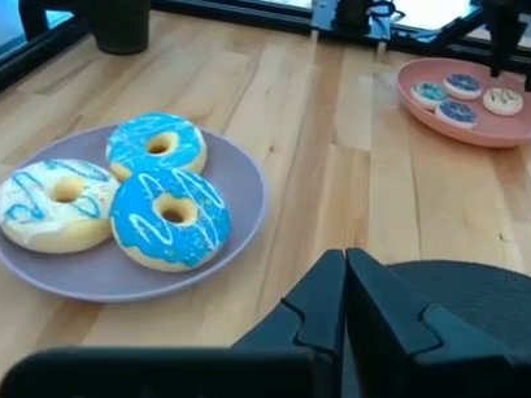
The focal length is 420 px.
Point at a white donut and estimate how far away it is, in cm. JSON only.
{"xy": [501, 99], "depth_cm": 54.3}
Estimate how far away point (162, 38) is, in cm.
60.2
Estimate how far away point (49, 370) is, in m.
0.035
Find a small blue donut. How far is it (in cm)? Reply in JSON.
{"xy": [172, 246], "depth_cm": 27.7}
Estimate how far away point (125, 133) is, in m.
0.358
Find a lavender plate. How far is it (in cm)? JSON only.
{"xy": [94, 275], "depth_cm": 28.3}
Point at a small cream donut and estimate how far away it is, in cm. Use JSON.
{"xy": [53, 198], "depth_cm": 30.0}
